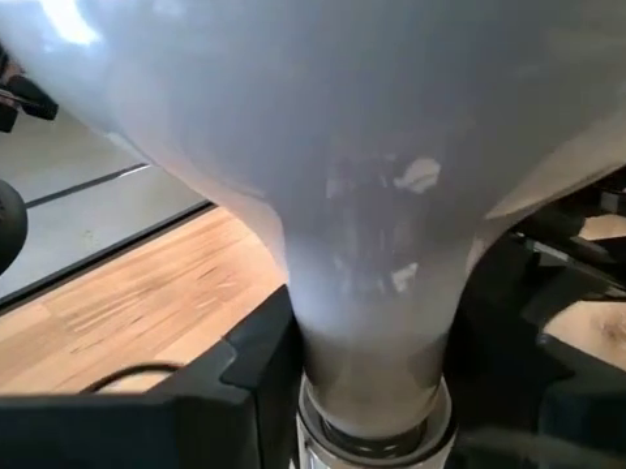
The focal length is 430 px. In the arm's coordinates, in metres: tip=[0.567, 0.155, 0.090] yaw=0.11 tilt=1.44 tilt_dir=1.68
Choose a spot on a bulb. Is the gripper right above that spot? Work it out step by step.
Bulb: pixel (355, 117)
Going straight down, the gripper lands: below the picture
Gap right in the picture ~ -0.010 m
Gap up in the picture ~ -0.041 m, ignoring height (the point only appears above the landing spot because of the viewpoint)
Picture right, in the arm's axes = (cos(yaw), sin(yaw)) = (cos(0.11), sin(0.11)) = (0.994, 0.110)
Picture up, in the arm's axes = (-sin(yaw), cos(yaw)) = (-0.110, 0.994)
Move = gap right * picture right + gap up * picture up = -0.010 * (0.994, 0.110) + (-0.041) * (-0.110, 0.994) = (-0.005, -0.042) m
Goal = tip + move = (0.567, 0.155) + (-0.005, -0.042) = (0.562, 0.113) m
Distance to move = sqrt((-0.005)**2 + (-0.042)**2) = 0.042 m
Lined up (within 0.02 m)? 0.042 >= 0.02, so no
